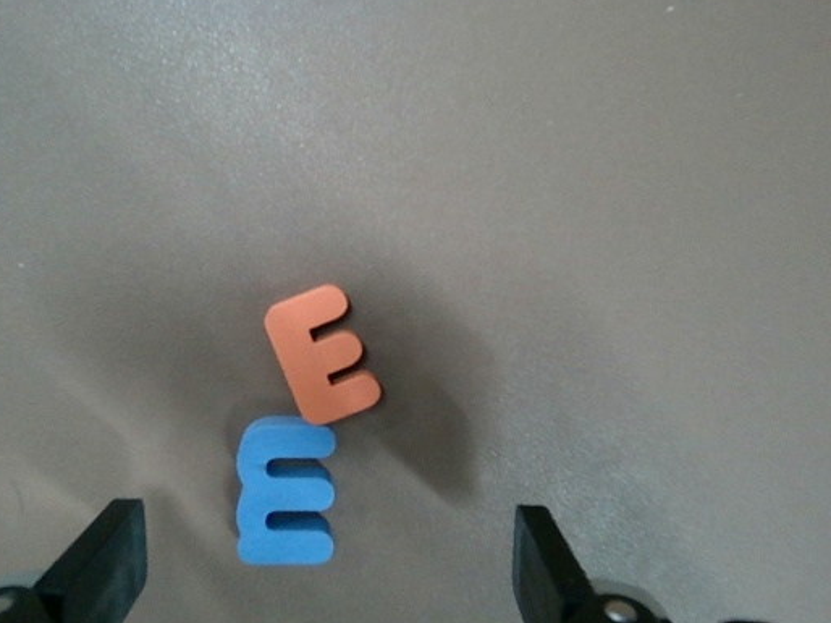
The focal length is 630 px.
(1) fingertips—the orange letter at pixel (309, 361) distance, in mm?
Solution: 48
